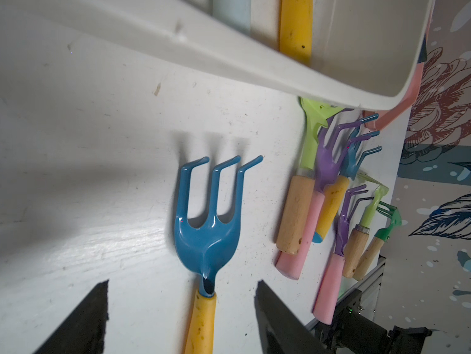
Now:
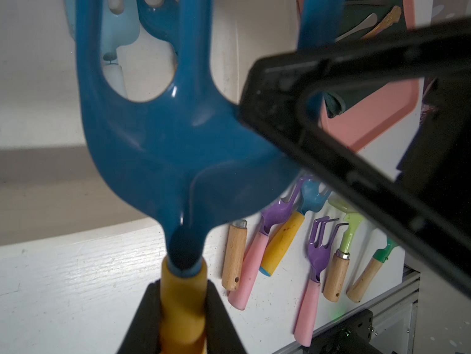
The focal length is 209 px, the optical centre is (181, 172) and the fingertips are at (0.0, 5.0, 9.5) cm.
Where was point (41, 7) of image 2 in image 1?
out of view
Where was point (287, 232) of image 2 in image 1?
[336, 195]
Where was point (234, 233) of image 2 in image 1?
[302, 186]
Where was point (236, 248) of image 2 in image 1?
[303, 202]
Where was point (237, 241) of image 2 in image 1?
[304, 194]
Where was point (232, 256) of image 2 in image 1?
[298, 212]
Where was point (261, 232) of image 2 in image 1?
[318, 190]
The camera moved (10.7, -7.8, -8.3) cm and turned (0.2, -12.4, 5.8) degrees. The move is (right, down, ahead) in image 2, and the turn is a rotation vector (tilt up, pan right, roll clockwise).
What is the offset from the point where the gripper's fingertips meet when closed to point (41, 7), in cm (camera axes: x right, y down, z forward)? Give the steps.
Same point in image 1: out of view, so can't triangulate
Estimated depth ≈ 18.3 cm
Right of the camera ≈ -12.3 cm
Down from the camera ≈ -13.5 cm
From the fingertips = (right, down, depth) - fingertips = (-12.3, -13.5, 18.3) - (0.0, 5.0, 9.5) = (-12.3, -18.5, 8.8) cm
Between the fingers? no
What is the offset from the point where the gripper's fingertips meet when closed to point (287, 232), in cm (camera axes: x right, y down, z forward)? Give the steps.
Same point in image 1: (336, 195)
Lens distortion: small
Corrected for the turn = (336, 195) rotated by (-0.2, 12.4, -5.8) degrees = (423, 179)
Disparity in x = 423 - 287 = 136 px
Pixels from centre = 423 - 181 = 242 px
Depth = (focal length * move right - pixels from centre * move ahead) / disparity = (209 * 10.7 - 242 * (-8.3)) / 136 = (2236.3 - (-2008.6)) / 136 = 4244.9 / 136 = 31.2 cm
Right of the camera ≈ 15.9 cm
Down from the camera ≈ 8.4 cm
From the fingertips = (right, down, depth) - fingertips = (15.9, 8.4, 31.2) - (0.0, 5.0, 9.5) = (15.9, 3.4, 21.7) cm
Between the fingers? no
